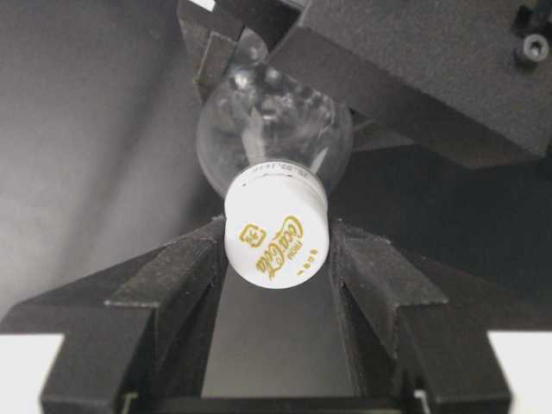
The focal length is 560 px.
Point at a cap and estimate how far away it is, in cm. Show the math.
Location: (277, 235)
Opposite edges: (277, 161), (277, 288)
Size in pixels = 288 - 161 = 127 px
True size ≈ 3.7 cm
Distance = focal length × true size / size in pixels = 560 × 3.7 / 127 = 16.3 cm
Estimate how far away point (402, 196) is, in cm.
36.7
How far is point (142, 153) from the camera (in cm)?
35.4
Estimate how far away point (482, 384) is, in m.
0.078
